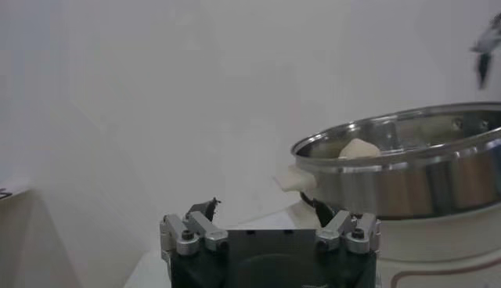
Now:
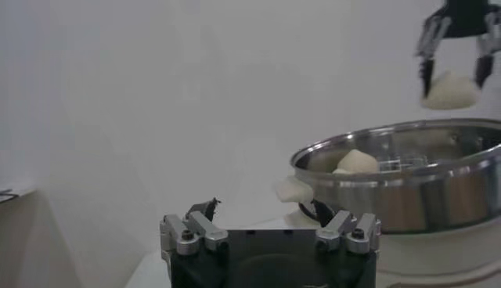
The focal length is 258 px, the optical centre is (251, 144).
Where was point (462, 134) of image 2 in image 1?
[466, 119]
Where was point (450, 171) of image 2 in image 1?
[456, 152]
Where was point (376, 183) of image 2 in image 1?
[380, 167]
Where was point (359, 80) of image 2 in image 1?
[359, 71]
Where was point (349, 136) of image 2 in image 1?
[351, 126]
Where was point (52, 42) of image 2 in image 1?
[46, 37]
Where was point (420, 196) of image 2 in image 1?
[426, 179]
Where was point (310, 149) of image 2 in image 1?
[311, 139]
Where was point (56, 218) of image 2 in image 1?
[54, 216]
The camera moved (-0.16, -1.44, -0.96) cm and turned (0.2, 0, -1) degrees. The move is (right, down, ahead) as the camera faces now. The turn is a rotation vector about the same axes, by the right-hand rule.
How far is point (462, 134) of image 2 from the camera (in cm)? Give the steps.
Match in image 1: (466, 119)
Lens distortion: small
Without the rotation = (466, 119) rotated by (-0.2, 0, 1) degrees = (466, 124)
Parallax in y = 124 − 134 = -10 px
Pixels from centre = 124 − 144 = -20 px
Depth = (focal length × move down − pixels from centre × move ahead) / parallax = (258 × (-1.44) − (-20) × (-0.96)) / (-10) = (-371.52 − 19.2) / (-10) = -390.72 / (-10) = 39.1 cm
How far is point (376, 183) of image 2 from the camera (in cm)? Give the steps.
Match in image 1: (380, 167)
Lens distortion: small
Without the rotation = (380, 167) rotated by (-0.2, 0, 1) degrees = (380, 170)
Parallax in y = 170 − 183 = -13 px
Pixels from centre = 170 − 144 = 26 px
Depth = (focal length × move down − pixels from centre × move ahead) / parallax = (258 × (-1.44) − 26 × (-0.96)) / (-13) = (-371.52 − (-24.96)) / (-13) = -346.56 / (-13) = 26.7 cm
